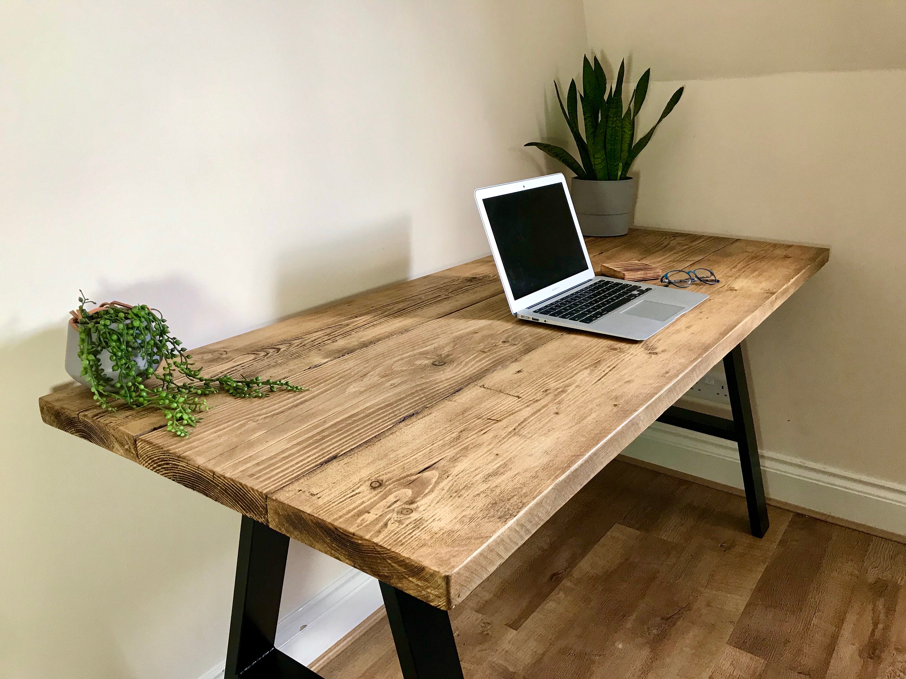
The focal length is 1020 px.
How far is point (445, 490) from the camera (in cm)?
107.3
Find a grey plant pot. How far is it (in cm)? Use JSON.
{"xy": [77, 361], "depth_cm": 126.8}
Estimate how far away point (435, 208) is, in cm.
185.5
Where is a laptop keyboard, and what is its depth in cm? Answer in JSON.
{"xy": [592, 301], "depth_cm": 157.7}
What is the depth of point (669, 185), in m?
2.102
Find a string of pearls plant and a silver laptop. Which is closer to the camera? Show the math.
String of pearls plant: pixel (149, 361), depth ≈ 127.8 cm
Silver laptop: pixel (565, 265), depth ≈ 166.4 cm
Comparison: 127.8 < 166.4
Answer: string of pearls plant
